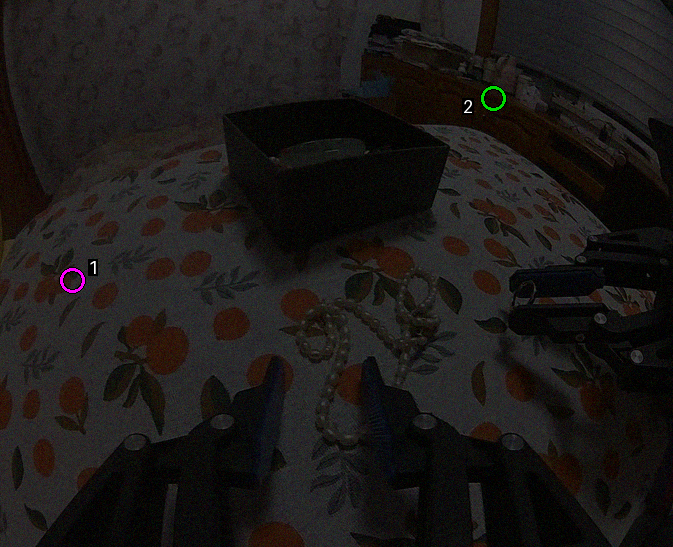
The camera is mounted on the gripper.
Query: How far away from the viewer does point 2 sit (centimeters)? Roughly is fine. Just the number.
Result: 114
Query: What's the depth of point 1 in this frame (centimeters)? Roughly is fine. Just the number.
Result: 15
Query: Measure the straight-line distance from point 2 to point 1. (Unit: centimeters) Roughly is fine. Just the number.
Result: 164
